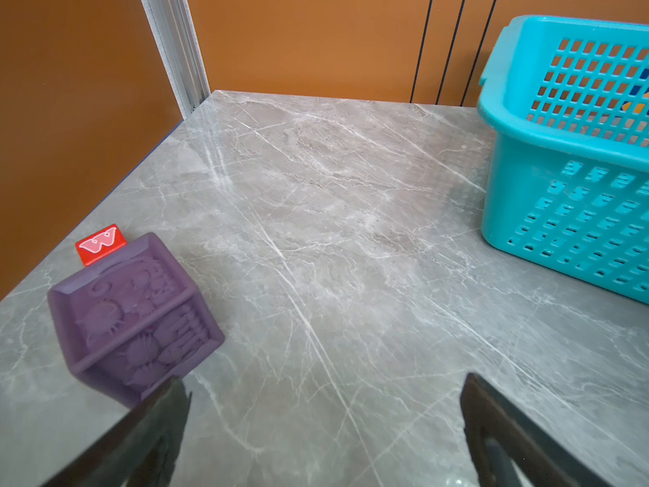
The horizontal offset in the image from the tool tip to the purple cube is 8.9 cm to the left.
To be in line with the teal basket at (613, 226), the fingertips should slide 16.1 cm to the right.
The distance between the lens and the teal basket is 15.9 cm.
The fingertips would draw level with the purple cube after a forward move of 3.8 cm.
For the jaws to point directly at the teal basket, the camera frame direction is up.
